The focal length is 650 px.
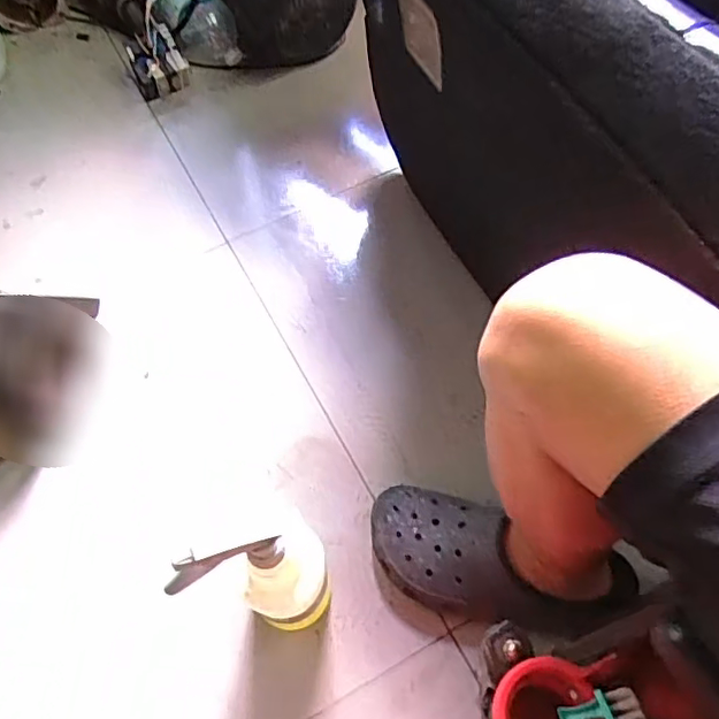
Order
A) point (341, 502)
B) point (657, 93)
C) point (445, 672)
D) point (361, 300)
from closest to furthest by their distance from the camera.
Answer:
point (657, 93)
point (445, 672)
point (341, 502)
point (361, 300)

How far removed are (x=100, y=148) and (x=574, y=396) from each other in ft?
3.111

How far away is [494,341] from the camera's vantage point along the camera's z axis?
0.389 metres

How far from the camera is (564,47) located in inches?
17.78

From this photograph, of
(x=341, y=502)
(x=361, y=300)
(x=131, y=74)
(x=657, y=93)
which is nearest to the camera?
(x=657, y=93)

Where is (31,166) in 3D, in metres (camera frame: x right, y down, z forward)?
(-0.521, -0.307, 1.002)

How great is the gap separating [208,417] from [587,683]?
0.512m

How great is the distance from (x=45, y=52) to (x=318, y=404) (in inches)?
35.19

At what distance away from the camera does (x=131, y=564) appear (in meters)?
0.783

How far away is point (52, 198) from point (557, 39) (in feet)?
2.652

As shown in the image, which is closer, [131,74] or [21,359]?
[21,359]

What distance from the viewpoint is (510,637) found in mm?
615

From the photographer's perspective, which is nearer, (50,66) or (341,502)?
(341,502)

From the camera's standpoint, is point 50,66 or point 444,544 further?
point 50,66

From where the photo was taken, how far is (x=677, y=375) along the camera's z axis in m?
0.327

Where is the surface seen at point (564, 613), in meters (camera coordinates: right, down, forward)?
(0.210, 0.261, 0.688)

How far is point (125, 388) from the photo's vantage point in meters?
0.835

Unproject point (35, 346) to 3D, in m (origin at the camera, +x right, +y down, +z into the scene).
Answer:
(-0.384, -0.015, 0.756)

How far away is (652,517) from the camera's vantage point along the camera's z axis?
343mm

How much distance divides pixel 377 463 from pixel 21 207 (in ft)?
2.221

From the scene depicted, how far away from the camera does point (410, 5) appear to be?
1.986 feet

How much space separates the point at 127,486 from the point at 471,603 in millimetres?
431

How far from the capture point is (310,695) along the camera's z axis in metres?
0.692
